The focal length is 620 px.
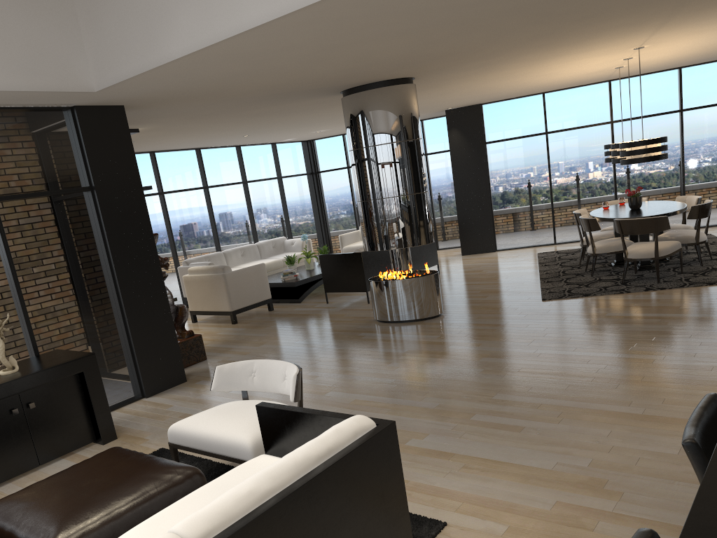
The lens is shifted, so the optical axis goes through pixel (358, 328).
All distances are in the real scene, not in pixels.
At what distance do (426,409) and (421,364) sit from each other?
1.12 metres

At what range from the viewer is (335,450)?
235 cm

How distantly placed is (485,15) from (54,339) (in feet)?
14.4

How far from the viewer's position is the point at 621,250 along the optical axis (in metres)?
8.04

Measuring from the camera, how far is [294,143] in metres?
13.3

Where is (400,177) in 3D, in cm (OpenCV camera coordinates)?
(47, -170, 698)

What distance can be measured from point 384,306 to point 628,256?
304 centimetres

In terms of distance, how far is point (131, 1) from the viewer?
442 centimetres

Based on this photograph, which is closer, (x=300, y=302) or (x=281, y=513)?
(x=281, y=513)

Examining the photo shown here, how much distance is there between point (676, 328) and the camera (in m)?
5.61

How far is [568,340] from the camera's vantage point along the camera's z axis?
5.76 meters

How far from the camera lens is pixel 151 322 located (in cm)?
605

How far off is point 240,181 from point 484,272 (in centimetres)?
528

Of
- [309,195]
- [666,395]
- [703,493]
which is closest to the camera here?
[703,493]

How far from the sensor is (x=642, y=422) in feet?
12.8

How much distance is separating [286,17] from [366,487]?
9.31 ft

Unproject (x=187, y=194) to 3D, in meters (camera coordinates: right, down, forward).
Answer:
(-3.10, -2.42, 11.18)

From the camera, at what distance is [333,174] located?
1368 cm

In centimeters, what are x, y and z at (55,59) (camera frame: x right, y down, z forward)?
(-231, -205, 472)

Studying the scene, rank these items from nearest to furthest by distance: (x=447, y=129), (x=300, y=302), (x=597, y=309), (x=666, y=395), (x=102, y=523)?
(x=102, y=523) < (x=666, y=395) < (x=597, y=309) < (x=300, y=302) < (x=447, y=129)

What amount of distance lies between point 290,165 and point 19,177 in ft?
27.8

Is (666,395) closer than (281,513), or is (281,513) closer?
(281,513)

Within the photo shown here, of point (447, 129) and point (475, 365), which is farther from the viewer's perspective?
point (447, 129)
